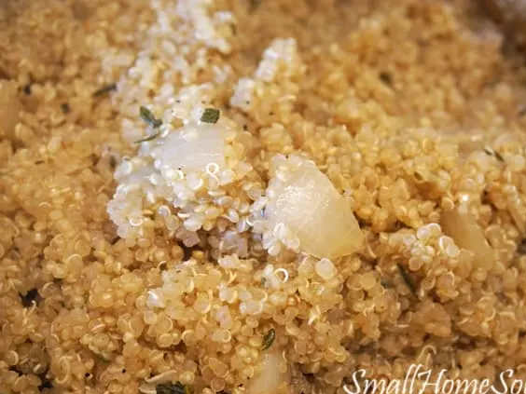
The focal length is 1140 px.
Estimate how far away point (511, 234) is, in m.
0.148
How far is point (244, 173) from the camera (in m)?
0.135
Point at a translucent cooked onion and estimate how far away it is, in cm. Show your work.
Location: (312, 210)
Endpoints: (277, 169), (351, 252)
Apparent size = √((351 − 277)² + (252 − 169)²) = 111 px
Real size ≈ 1.3 cm
Depth = focal length × real size ÷ apparent size = 1140 × 1.3 ÷ 111 = 13.4 cm
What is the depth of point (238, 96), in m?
0.147
